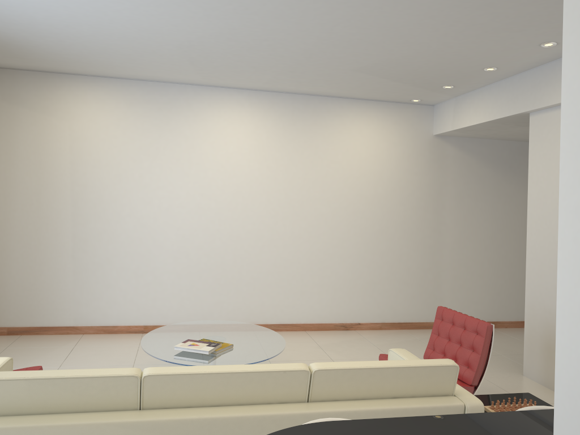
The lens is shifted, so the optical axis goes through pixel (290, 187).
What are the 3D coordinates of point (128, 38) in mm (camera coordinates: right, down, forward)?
(-1522, -1409, 4720)

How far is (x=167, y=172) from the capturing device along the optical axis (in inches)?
252

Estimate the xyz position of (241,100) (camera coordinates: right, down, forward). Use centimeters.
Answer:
(-65, -115, 662)

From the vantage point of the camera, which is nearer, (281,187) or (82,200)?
(82,200)

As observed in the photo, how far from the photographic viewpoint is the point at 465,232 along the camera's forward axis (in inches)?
286

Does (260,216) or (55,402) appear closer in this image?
(55,402)

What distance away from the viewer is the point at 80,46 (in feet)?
16.6

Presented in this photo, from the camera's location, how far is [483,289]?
731 cm

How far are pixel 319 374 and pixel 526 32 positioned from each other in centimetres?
333

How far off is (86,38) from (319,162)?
3293 millimetres

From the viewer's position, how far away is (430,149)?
718cm

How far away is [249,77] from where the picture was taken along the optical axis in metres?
6.02

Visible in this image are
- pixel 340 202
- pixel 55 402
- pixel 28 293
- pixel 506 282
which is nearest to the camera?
pixel 55 402

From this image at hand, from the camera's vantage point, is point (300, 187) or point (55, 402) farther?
point (300, 187)

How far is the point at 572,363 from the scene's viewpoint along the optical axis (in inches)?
15.8

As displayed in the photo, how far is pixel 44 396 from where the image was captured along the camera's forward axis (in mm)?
2162

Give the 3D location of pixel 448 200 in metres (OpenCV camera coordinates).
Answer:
(2.28, 0.19, 7.22)

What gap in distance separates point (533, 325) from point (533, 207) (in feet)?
3.95

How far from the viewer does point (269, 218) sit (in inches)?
262

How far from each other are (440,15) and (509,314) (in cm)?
520

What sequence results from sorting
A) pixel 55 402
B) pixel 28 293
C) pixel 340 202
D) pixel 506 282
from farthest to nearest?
pixel 506 282
pixel 340 202
pixel 28 293
pixel 55 402

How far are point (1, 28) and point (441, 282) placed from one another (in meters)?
6.14

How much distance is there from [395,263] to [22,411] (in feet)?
18.2
